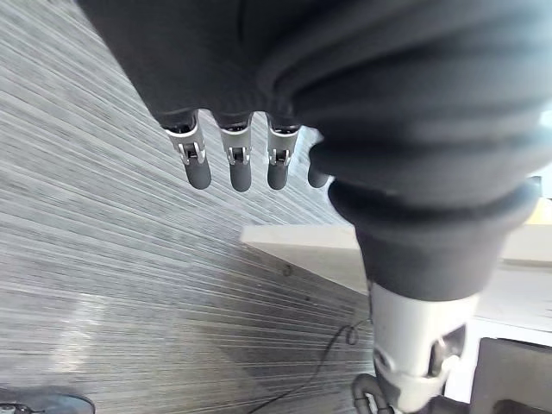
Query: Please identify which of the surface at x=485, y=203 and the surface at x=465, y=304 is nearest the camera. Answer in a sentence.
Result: It's the surface at x=485, y=203.
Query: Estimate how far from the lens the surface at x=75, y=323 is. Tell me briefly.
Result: Maybe 452 mm.
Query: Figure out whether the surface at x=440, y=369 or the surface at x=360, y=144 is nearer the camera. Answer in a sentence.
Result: The surface at x=360, y=144 is nearer.
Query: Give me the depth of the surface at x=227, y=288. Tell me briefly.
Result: About 677 mm from the camera.
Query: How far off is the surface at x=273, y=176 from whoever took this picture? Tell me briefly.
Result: Maybe 183 mm.
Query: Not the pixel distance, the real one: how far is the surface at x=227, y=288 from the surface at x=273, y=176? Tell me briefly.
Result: 559 mm or so.
